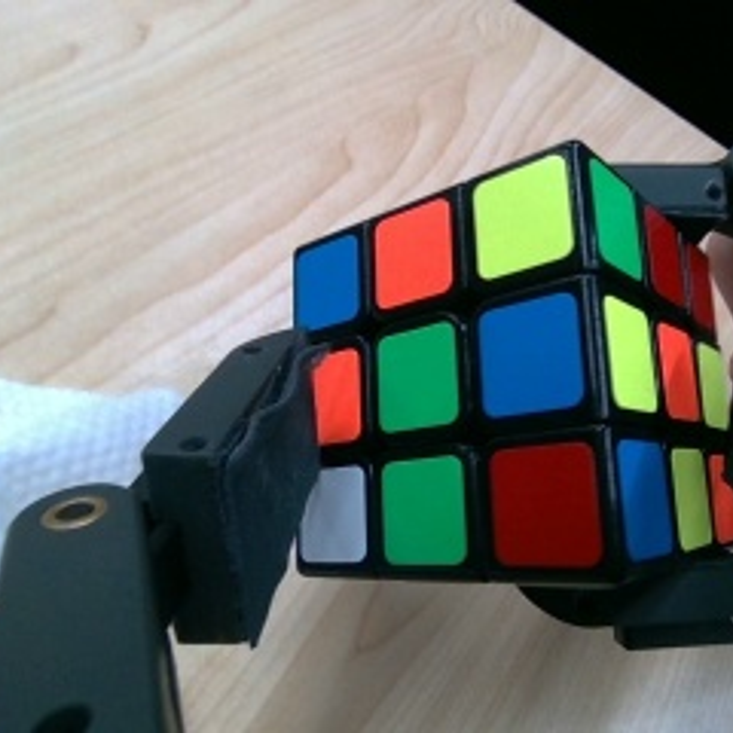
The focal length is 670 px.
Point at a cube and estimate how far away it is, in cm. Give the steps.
Position in the image: (505, 306)
Edges: (513, 164), (518, 582)
Span in pixels = √((518 - 513)² + (582 - 164)²) = 418 px
Real span ≈ 6.7 cm
Distance from the camera = focal length · real span / span in pixels = 670 · 6.7 / 418 = 10.7 cm
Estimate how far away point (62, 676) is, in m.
0.047
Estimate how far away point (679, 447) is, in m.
0.105
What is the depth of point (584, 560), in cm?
9.1
